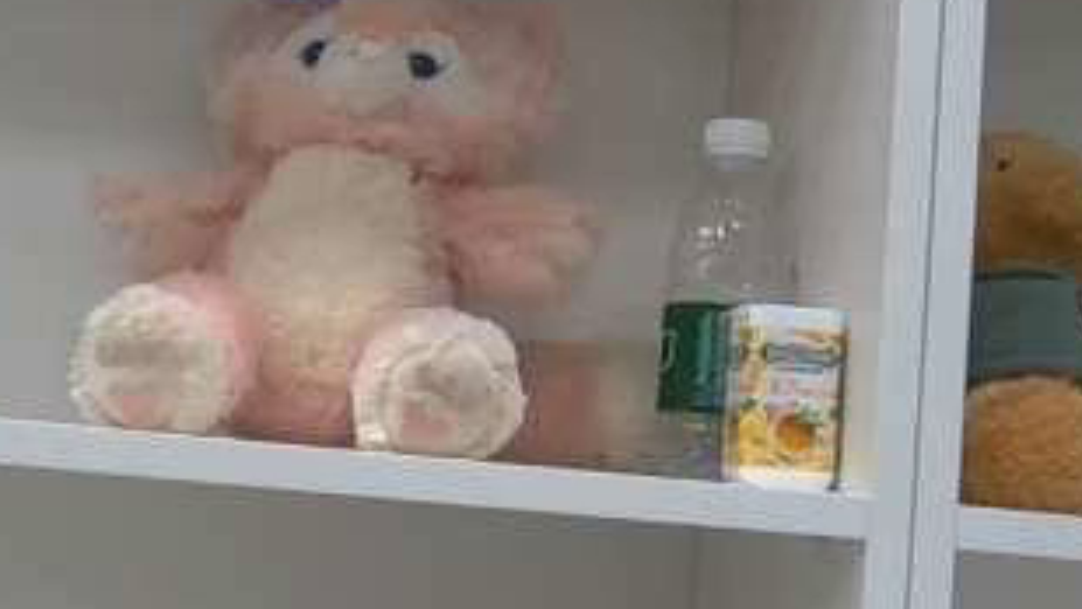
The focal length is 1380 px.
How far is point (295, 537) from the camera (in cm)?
78.8
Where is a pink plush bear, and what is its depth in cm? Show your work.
Position in the image: (376, 103)
Edge pixels: (183, 179), (591, 245)
Size in the image = √((591 - 183)² + (245 - 179)²) = 413 px
True size ≈ 20.8 cm
Distance = focal length · true size / size in the image = 1380 · 20.8 / 413 = 69.5 cm
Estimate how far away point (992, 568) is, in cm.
81.4
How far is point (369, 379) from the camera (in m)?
0.583
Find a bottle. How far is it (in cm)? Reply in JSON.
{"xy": [726, 250], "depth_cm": 66.8}
